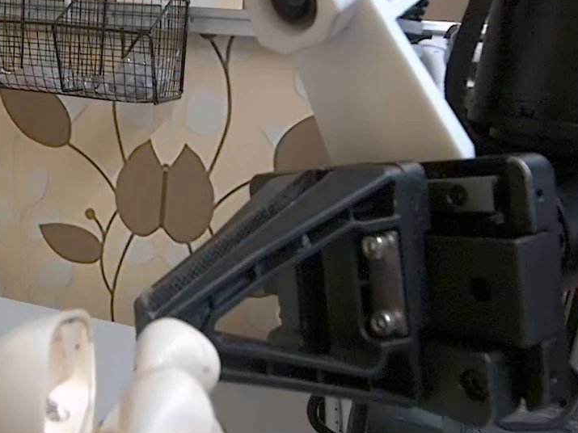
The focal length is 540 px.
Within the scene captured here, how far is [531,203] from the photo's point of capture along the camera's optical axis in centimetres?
16.1

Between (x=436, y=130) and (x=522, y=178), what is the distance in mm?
30

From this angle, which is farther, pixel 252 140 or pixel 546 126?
pixel 252 140

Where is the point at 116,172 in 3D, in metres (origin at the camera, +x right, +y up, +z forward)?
(-0.259, 0.061, 0.772)

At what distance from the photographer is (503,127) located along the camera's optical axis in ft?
0.761

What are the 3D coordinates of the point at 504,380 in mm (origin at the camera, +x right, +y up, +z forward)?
(54, -40, 163)

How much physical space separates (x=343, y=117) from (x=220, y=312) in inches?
3.33

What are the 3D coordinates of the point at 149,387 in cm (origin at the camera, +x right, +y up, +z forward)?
(-2.0, -2.3, 7.5)

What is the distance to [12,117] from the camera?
0.760 m

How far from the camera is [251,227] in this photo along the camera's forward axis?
161 millimetres

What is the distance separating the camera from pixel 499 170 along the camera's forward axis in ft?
0.549

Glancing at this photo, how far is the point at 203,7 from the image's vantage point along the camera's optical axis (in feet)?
2.248

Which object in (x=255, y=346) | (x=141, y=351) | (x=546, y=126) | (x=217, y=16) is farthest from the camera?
(x=217, y=16)

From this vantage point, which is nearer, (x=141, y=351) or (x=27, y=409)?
(x=27, y=409)

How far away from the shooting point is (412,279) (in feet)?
0.557

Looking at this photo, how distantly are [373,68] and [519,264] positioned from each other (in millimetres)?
66

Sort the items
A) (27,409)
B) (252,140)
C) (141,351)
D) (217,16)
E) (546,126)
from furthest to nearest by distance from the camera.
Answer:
(252,140) > (217,16) > (546,126) > (141,351) > (27,409)

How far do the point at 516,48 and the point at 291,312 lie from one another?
127mm

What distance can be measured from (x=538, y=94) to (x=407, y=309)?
0.101 m

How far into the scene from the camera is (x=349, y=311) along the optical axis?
17.1cm

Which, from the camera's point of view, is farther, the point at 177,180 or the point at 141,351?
the point at 177,180

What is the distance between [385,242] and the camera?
164 millimetres
